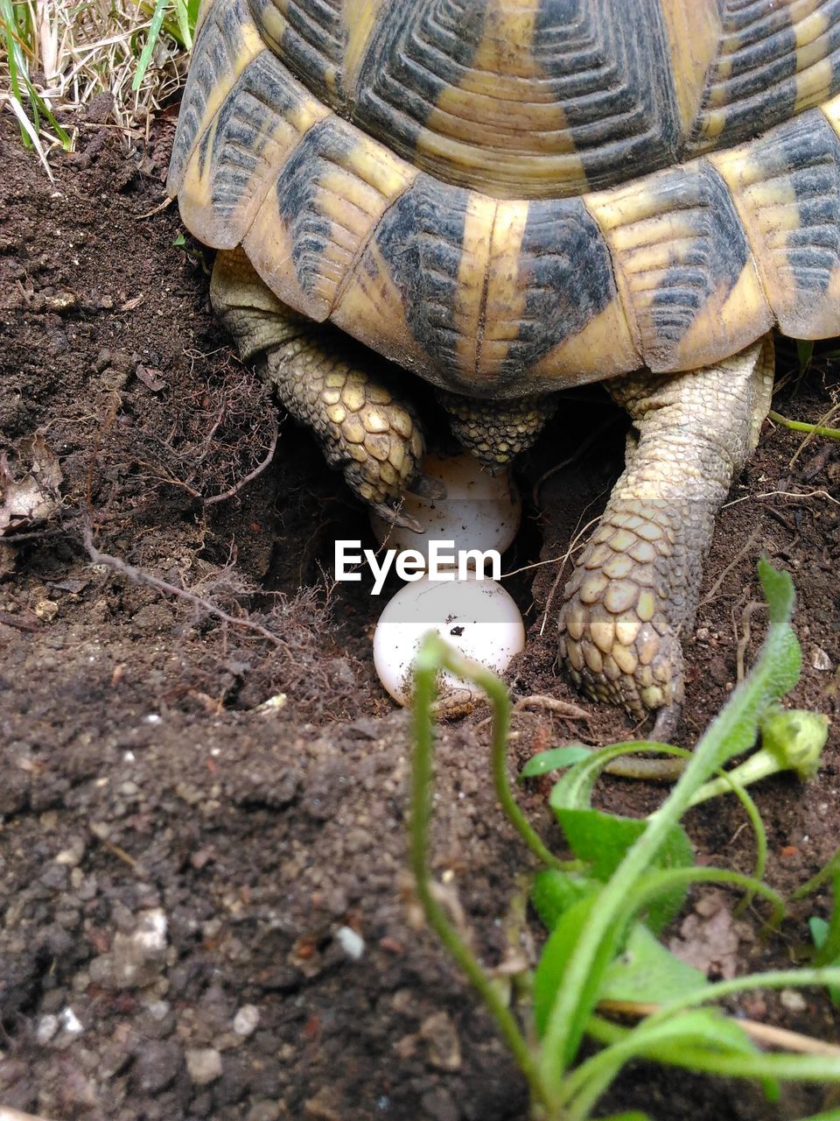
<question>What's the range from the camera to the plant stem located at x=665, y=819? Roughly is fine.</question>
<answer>The camera is 181 millimeters from the plant stem located at x=665, y=819.</answer>
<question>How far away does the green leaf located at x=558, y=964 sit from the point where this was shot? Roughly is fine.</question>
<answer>Depth: 177 millimeters.</answer>
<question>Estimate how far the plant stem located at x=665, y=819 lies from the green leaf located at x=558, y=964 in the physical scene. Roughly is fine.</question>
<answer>26 millimeters or so.</answer>
